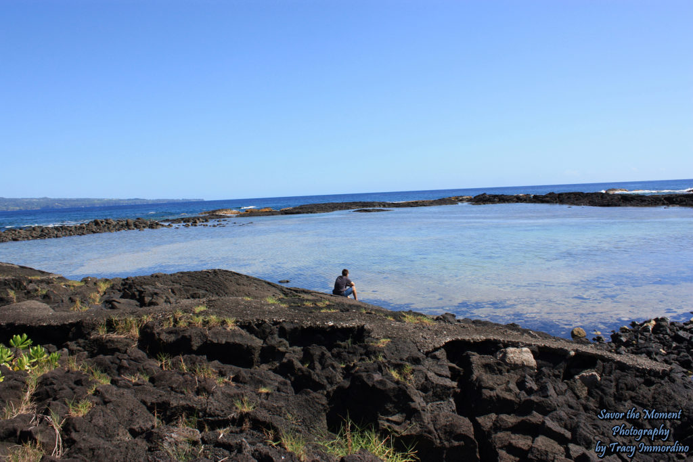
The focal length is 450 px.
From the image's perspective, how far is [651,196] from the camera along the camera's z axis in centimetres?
5303

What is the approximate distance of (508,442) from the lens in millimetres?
3957

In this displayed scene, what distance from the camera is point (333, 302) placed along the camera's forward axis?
941cm

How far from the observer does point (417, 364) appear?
16.8ft

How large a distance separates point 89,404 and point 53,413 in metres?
0.29

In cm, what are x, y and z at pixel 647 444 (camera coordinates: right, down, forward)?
(271, 193, 407)

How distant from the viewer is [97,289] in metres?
10.4

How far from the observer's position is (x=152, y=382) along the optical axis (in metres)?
4.55

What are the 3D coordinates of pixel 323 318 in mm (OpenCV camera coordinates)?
(-321, 1245, 6379)

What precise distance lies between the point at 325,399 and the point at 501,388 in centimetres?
182

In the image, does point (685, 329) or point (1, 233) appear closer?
point (685, 329)

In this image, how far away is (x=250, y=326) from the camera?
615 cm

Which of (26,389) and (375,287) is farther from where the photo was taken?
(375,287)

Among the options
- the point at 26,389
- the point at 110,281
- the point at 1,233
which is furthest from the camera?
the point at 1,233

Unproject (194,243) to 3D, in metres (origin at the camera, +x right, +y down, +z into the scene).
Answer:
(-8.85, 0.75, 26.25)

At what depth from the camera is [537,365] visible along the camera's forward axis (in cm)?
539

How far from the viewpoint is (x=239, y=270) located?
15.9m

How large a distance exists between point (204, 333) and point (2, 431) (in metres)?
2.37

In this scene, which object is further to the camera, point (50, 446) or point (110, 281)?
point (110, 281)

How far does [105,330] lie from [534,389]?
17.1ft

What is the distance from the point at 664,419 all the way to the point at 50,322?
24.5ft

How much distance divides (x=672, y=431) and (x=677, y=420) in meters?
0.20

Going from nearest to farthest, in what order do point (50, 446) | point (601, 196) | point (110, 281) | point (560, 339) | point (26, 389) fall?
1. point (50, 446)
2. point (26, 389)
3. point (560, 339)
4. point (110, 281)
5. point (601, 196)
